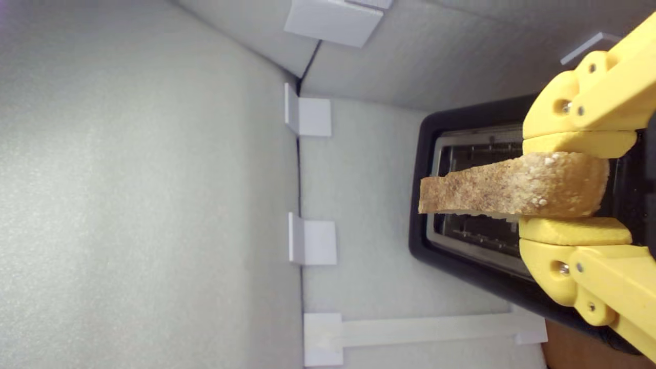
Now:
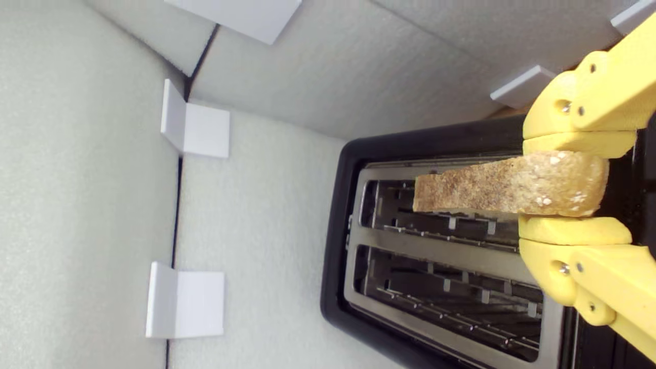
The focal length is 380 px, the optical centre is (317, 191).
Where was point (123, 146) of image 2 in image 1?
[265, 135]
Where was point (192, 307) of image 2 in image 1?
[315, 245]
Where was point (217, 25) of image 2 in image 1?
[320, 41]
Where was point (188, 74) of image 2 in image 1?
[300, 76]
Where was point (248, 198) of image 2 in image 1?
[348, 166]
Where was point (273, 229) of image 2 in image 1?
[369, 190]
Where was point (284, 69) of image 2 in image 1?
[372, 62]
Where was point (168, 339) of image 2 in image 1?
[301, 265]
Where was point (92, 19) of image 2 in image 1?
[238, 49]
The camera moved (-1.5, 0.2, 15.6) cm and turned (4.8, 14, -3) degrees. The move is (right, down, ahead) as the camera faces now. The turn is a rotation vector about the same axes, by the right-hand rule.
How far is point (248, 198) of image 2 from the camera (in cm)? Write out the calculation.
Match in image 1: (348, 166)
Lens distortion: small
Without the rotation = (348, 166) rotated by (-4.8, -14, 3) degrees = (255, 197)
Shift in x = 255 - 248 = 7 px, too small to triangulate
Estimated depth ≈ 55.8 cm
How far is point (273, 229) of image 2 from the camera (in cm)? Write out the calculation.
Match in image 1: (369, 190)
Lens distortion: small
Without the rotation = (369, 190) rotated by (-4.8, -14, 3) degrees = (275, 222)
Shift in y = 222 - 229 = -7 px, too small to triangulate
Estimated depth ≈ 55.6 cm
